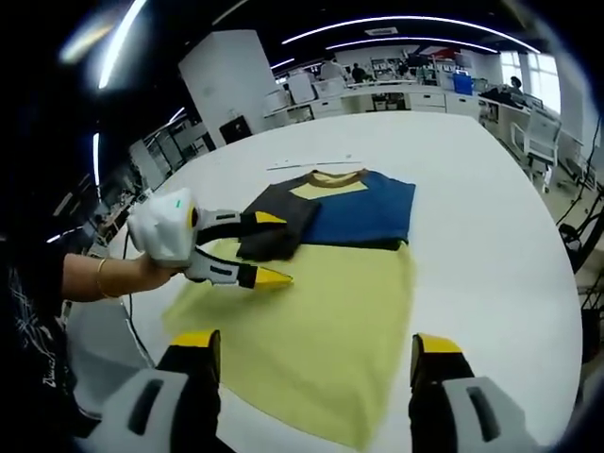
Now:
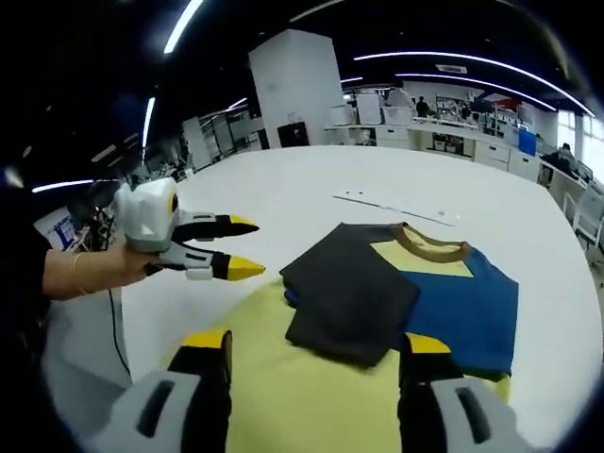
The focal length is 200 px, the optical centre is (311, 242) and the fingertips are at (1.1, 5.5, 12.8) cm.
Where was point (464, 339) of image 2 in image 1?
[363, 226]
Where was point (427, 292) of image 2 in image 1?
[330, 206]
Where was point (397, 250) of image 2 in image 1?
[309, 188]
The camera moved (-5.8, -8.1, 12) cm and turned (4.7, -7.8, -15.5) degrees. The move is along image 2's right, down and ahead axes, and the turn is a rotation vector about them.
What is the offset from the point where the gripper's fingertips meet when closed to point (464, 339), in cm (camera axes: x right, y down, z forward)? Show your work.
Same point in image 1: (363, 226)
Lens distortion: too large to triangulate
Depth ≈ 14.8 cm
Right of the camera ≈ 16.5 cm
Down from the camera ≈ 10.4 cm
From the fingertips = (right, down, depth) - fingertips = (16.5, 10.4, 14.8) - (1.1, 5.5, 12.8) = (15.4, 4.9, 2.0) cm
Is that point where the fingertips would close? no
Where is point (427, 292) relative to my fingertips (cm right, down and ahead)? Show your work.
Same point in image 1: (330, 206)
Lens distortion: too large to triangulate
Depth ≈ 21.4 cm
Right of the camera ≈ 14.5 cm
Down from the camera ≈ 6.2 cm
From the fingertips = (right, down, depth) - fingertips = (14.5, 6.2, 21.4) - (1.1, 5.5, 12.8) = (13.4, 0.7, 8.6) cm
Is that point where the fingertips would close? no
